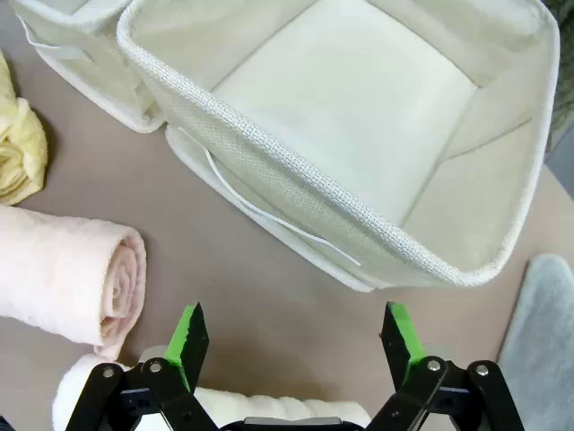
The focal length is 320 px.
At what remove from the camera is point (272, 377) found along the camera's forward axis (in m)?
0.237

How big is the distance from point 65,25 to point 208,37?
0.101 meters

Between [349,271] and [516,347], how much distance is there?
8.11 inches

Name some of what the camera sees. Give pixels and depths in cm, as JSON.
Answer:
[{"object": "grey-green towel", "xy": [538, 341], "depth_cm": 22.9}]

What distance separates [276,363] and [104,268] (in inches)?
5.77

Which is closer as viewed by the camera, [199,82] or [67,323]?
[67,323]

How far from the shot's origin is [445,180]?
0.243m

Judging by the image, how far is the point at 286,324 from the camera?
0.804 ft

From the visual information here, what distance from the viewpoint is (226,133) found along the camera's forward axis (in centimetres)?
12.8

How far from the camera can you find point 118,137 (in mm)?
250

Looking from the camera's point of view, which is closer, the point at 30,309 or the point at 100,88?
the point at 30,309

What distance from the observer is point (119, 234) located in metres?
0.188

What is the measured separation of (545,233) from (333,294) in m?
0.270

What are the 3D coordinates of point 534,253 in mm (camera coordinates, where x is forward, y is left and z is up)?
(287, -272, -33)

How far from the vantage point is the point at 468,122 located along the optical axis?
269 mm

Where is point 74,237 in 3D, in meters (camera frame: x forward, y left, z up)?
(0.176, 0.135, -0.008)

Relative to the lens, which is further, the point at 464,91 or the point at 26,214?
the point at 464,91

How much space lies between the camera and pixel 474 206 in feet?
0.565
